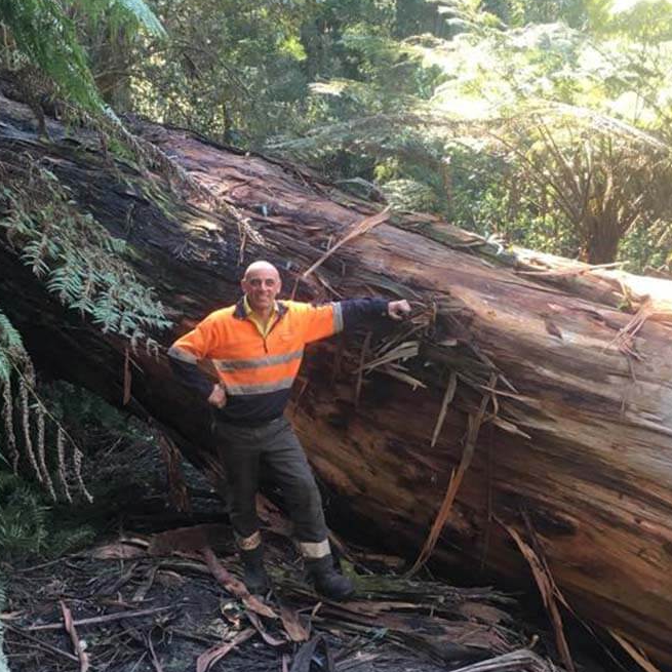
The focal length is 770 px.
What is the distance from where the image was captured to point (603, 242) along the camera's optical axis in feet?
35.5

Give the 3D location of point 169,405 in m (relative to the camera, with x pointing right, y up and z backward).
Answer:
(-1.10, -0.46, -5.08)

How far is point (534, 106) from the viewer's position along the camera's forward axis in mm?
8944

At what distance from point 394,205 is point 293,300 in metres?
1.33

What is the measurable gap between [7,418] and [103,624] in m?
1.34

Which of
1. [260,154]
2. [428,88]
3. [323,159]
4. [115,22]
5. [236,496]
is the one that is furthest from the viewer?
[428,88]

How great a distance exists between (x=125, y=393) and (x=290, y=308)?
1.49 metres

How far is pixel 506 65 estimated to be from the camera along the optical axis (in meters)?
9.82

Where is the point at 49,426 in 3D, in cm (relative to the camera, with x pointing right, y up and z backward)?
(-193, -61, -518)

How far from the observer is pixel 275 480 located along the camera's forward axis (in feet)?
14.1

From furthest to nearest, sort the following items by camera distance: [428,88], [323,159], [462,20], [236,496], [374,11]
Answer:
[374,11], [428,88], [323,159], [462,20], [236,496]

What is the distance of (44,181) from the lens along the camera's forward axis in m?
4.31

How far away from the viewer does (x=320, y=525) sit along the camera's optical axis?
14.0 feet

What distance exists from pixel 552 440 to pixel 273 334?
1.56 m

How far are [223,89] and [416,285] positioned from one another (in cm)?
744

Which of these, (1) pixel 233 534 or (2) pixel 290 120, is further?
(2) pixel 290 120

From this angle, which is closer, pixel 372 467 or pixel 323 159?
pixel 372 467

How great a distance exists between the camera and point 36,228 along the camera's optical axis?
410cm

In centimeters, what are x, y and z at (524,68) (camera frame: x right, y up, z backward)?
(240, 340, -987)

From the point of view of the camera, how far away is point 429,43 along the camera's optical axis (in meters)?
16.0

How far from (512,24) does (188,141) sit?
1196 centimetres

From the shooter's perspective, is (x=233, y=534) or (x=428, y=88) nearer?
(x=233, y=534)

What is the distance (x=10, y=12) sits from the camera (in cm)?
342
